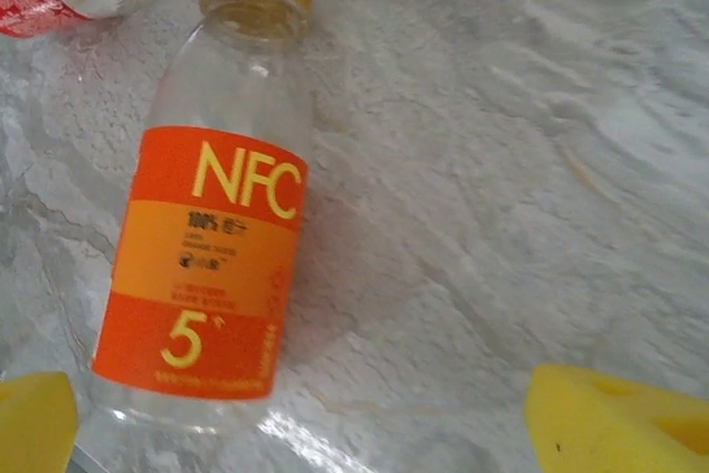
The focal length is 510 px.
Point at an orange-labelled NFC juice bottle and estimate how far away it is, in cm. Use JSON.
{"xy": [191, 334], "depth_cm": 13.9}
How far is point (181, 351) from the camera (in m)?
0.138
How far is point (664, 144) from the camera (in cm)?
15.6
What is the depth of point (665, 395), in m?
0.076
